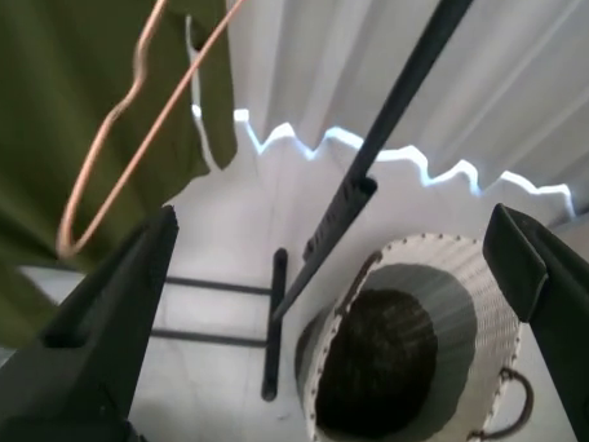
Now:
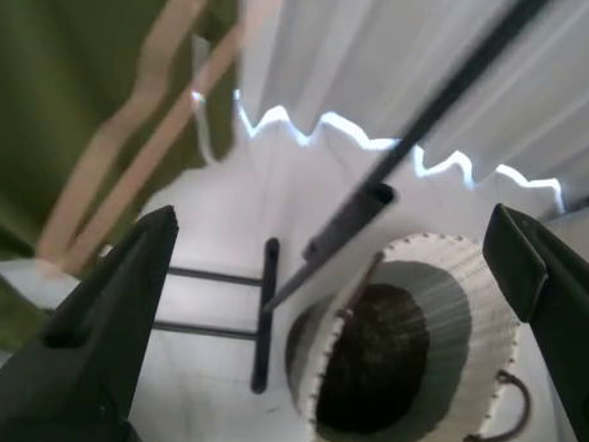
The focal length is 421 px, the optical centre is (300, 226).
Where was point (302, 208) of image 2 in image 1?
[310, 220]
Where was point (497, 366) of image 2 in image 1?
[501, 363]
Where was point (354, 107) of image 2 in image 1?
[358, 121]
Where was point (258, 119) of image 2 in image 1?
[266, 136]
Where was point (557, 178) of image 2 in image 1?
[566, 184]
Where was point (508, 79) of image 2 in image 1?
[503, 85]
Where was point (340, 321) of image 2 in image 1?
[338, 318]
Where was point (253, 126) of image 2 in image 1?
[261, 142]
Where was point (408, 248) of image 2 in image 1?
[408, 250]
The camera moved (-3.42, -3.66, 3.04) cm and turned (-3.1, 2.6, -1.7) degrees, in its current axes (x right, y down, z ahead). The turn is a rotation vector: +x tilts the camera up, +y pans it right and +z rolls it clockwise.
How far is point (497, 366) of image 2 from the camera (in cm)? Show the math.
In image 1: (501, 363)
Lens distortion: small
Without the rotation = (501, 363) rotated by (3.1, -2.6, 1.7) degrees = (471, 341)
Disparity in x = 471 - 497 = -26 px
Pixels from centre = 471 - 300 = 171 px
Depth = (focal length * move right - pixels from centre * move ahead) / disparity = (421 * (-3.42) - 171 * 3.04) / (-26) = (-1439.82 - 519.84) / (-26) = -1959.66 / (-26) = 75.4 cm
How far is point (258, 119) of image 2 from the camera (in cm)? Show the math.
In image 1: (266, 136)
Lens distortion: small
Without the rotation = (266, 136) rotated by (3.1, -2.6, 1.7) degrees = (249, 110)
Disparity in x = 249 - 258 = -9 px, too small to triangulate
Depth ~ 128.7 cm
